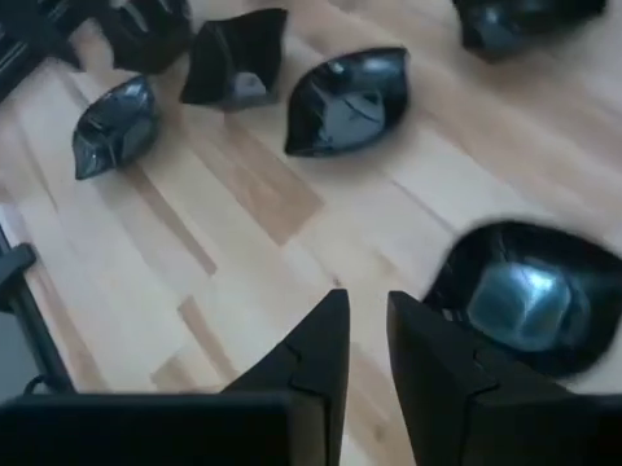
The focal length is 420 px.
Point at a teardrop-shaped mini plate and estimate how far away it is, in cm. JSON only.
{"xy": [349, 99], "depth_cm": 29.7}
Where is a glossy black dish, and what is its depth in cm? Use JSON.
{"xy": [237, 44], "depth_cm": 35.5}
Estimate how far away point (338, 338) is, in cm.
7.7
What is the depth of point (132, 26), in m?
0.40
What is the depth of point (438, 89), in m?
0.30
